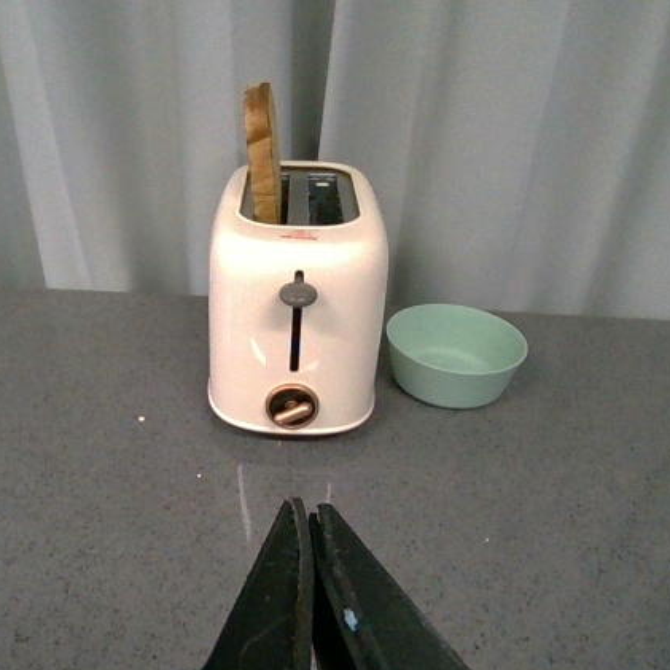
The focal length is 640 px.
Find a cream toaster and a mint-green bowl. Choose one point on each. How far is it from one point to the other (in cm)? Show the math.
Cream toaster: pixel (298, 287), depth: about 40.1 cm
Mint-green bowl: pixel (457, 354), depth: about 61.0 cm
Offset in the image plane: about 17.3 cm
Depth offset = 61.0 - 40.1 = 20.9 cm
Total distance = sqrt(offset in the image plane^2 + depth offset^2) = sqrt(17.3^2 + 20.9^2) = 27.1 cm
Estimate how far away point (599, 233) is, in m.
0.65
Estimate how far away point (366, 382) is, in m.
0.48
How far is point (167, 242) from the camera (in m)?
0.72
